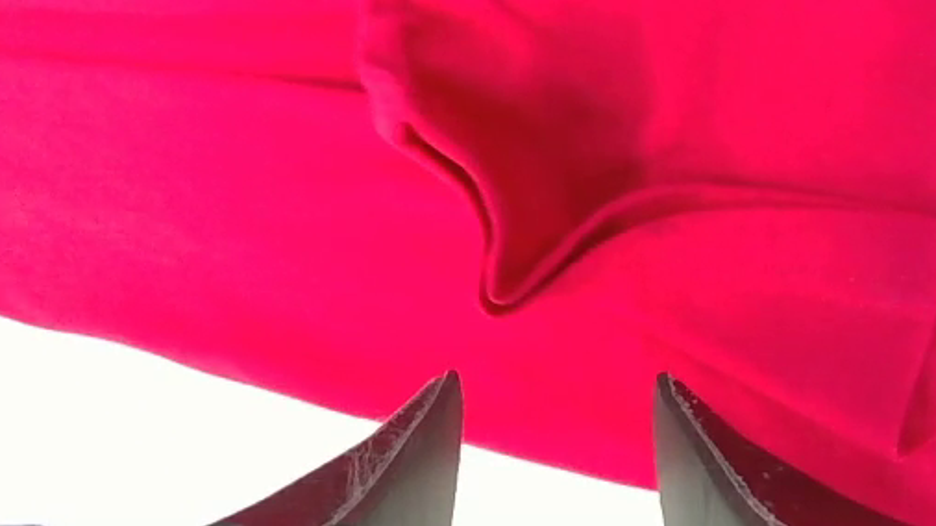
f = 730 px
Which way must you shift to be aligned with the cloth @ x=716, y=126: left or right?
right
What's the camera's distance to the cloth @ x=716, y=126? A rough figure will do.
18 cm
